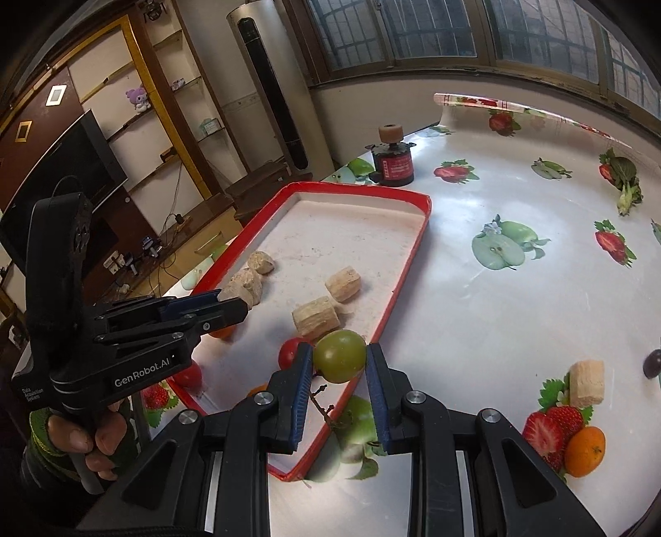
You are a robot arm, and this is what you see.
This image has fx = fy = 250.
Query: Please compare the point at [363, 498] and the point at [395, 277] and say which is nearer to the camera.
a) the point at [363, 498]
b) the point at [395, 277]
Result: a) the point at [363, 498]
Query: Looking at this photo, is the point at [188, 300] or the point at [394, 241] farther from where the picture was taken?
a) the point at [188, 300]
b) the point at [394, 241]
Result: b) the point at [394, 241]
Query: the depth at the point at [481, 103]?
a) 73 centimetres
b) 34 centimetres
Result: b) 34 centimetres
Query: What's the 3D distance the point at [249, 75] to the point at [394, 241]?
a) 218 centimetres
b) 426 centimetres
Result: a) 218 centimetres
